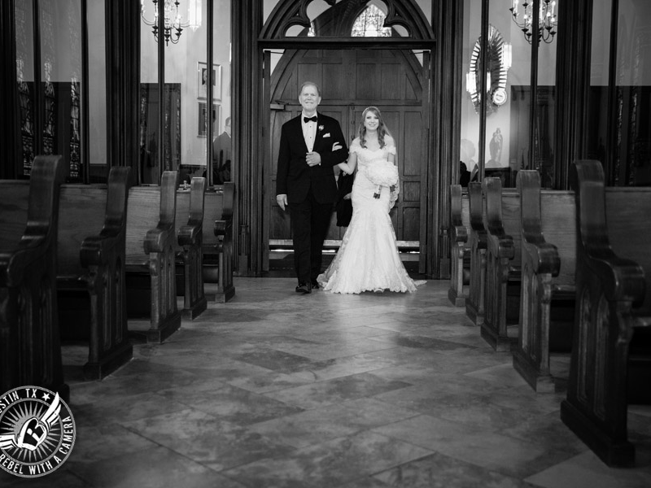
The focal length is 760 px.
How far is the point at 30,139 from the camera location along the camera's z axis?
284 inches

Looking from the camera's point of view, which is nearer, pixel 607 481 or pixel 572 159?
pixel 607 481

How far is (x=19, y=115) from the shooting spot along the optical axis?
22.2 ft

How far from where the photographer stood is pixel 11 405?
2.70m

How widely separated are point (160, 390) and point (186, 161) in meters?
4.94

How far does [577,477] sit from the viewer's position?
237 centimetres

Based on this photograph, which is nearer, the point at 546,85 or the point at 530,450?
the point at 530,450

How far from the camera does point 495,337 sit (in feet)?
14.3

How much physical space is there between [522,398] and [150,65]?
5914mm

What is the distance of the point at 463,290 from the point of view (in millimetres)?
6521

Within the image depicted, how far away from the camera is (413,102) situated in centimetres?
1032

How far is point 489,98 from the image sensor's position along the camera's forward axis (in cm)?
807

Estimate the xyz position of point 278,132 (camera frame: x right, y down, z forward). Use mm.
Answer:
(-660, -1579, 10793)

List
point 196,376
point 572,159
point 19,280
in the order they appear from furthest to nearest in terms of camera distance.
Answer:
1. point 572,159
2. point 196,376
3. point 19,280

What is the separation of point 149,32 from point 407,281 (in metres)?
3.85

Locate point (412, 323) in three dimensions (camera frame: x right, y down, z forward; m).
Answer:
(0.59, 0.54, 5.23)

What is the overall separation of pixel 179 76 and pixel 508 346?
5.15 metres

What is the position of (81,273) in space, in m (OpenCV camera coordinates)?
(-1.24, 0.15, 3.91)

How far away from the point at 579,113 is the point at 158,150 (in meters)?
4.09

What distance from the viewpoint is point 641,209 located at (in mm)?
3070

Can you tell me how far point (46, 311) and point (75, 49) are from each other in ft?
17.3

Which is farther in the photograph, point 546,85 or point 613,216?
point 546,85

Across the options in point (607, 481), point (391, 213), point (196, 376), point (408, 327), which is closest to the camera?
point (607, 481)
